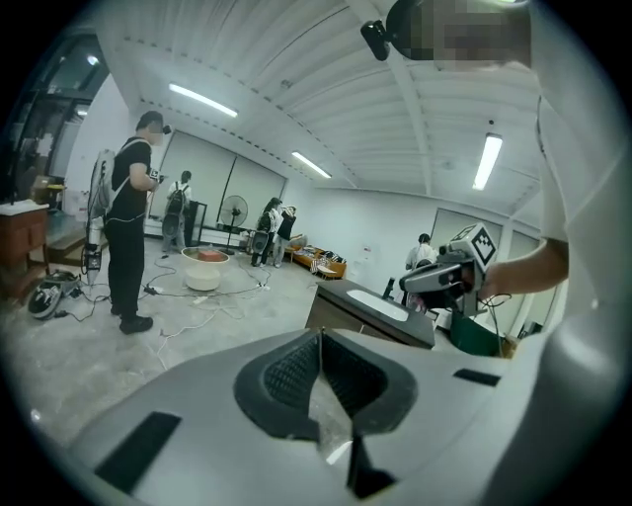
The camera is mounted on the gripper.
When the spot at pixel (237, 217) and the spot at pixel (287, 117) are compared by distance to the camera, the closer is the spot at pixel (287, 117).
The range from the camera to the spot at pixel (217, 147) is 3.0 m.
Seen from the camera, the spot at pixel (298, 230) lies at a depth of 5.5 m.
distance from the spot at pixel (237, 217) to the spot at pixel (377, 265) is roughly 3.8 m
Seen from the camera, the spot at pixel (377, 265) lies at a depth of 3.7 m.
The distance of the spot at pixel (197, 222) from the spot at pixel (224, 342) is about 3.5 m.
